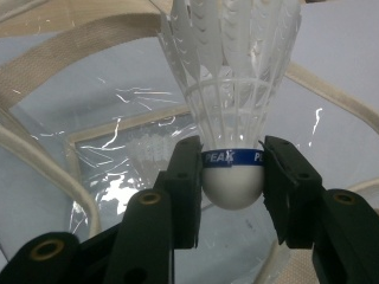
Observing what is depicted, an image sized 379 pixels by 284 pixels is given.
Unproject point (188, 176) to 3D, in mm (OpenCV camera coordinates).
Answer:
(0, 11, 78)

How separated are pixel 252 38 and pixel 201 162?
0.046 m

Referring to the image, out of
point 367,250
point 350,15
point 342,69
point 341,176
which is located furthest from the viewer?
point 350,15

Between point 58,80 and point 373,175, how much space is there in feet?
1.429

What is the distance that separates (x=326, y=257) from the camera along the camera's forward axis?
67 millimetres

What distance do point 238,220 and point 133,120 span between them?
6.77 inches

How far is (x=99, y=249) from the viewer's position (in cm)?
6.8

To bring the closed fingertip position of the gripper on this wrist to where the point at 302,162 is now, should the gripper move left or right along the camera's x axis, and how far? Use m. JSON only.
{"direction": "right", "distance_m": 0.020}

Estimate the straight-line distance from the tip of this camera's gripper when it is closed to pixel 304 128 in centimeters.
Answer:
28.1

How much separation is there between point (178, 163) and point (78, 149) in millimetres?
237

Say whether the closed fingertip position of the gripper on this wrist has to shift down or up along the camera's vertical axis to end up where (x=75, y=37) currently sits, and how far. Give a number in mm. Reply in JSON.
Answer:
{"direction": "up", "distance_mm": 93}

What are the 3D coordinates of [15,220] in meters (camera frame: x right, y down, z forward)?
(-0.173, 0.079, 0.267)

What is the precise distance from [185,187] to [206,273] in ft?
0.778

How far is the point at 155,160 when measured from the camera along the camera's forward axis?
302mm

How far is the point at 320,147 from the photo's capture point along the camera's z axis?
1.136 ft

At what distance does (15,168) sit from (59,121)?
6.5 centimetres

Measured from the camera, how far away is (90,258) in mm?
66

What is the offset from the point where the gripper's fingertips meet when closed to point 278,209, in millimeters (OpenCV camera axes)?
(12, 15, -30)

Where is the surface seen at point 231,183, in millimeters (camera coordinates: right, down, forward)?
(15, 15, 91)

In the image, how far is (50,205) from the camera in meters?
0.276

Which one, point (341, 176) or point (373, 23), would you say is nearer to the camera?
point (341, 176)

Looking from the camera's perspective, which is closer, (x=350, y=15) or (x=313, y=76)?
(x=313, y=76)

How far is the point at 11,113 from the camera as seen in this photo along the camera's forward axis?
0.670 feet

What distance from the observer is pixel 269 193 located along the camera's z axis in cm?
9.2

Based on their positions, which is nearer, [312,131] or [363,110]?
[363,110]

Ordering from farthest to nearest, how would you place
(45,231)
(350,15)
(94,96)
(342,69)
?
(350,15)
(342,69)
(94,96)
(45,231)

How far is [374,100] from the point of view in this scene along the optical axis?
1.282ft
